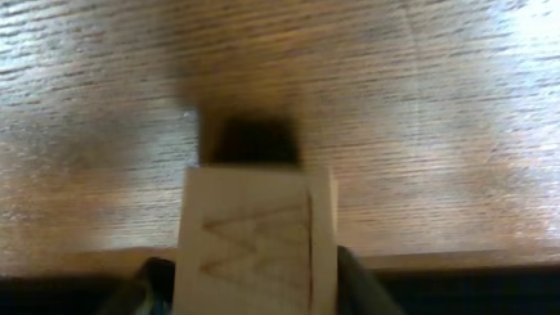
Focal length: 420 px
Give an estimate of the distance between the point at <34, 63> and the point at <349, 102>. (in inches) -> 2.4 inches
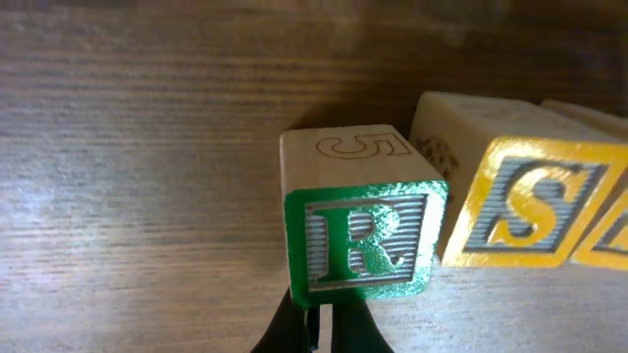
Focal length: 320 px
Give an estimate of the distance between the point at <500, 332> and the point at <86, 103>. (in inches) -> 6.7 inches
